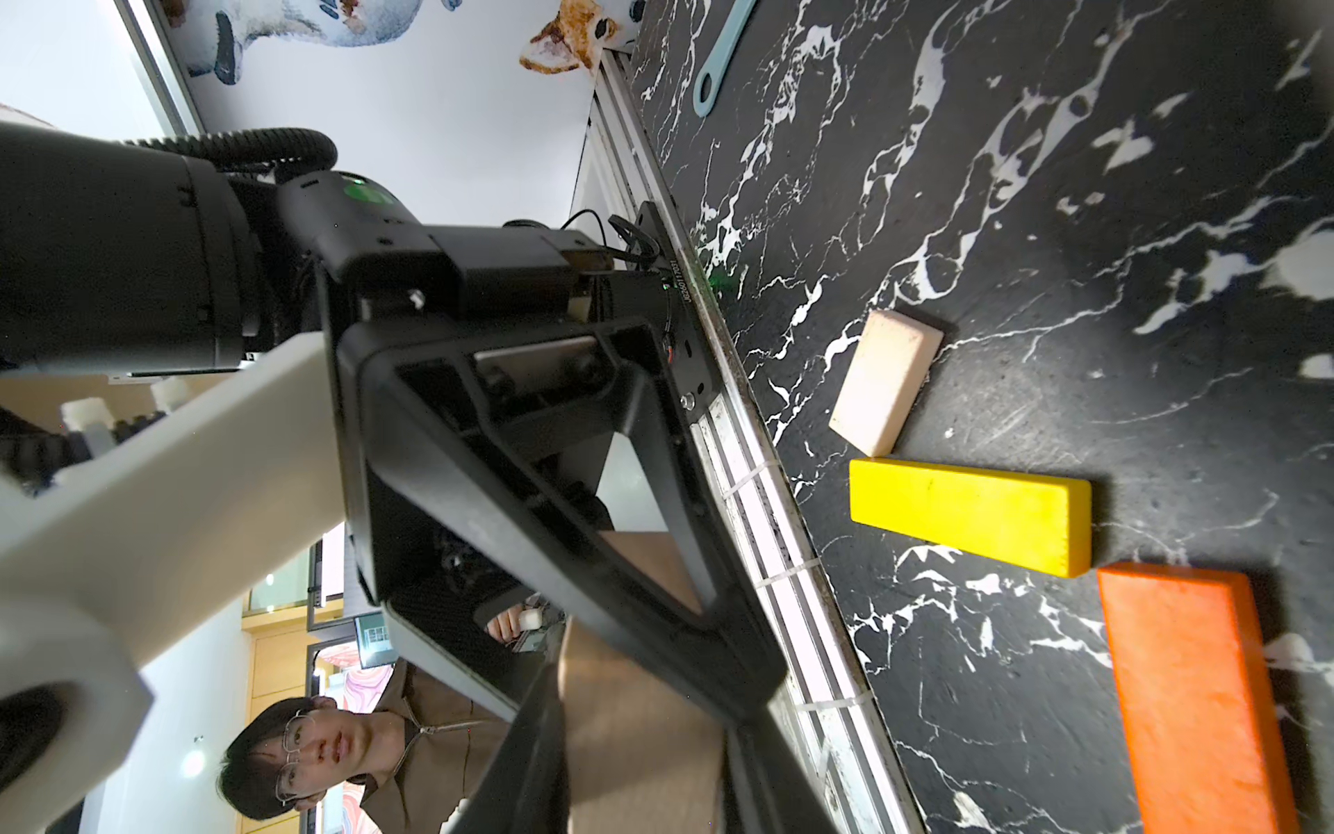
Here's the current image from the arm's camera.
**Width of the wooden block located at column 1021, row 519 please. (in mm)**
Roughly 31 millimeters.

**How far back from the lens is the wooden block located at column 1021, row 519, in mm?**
Roughly 167 millimeters.

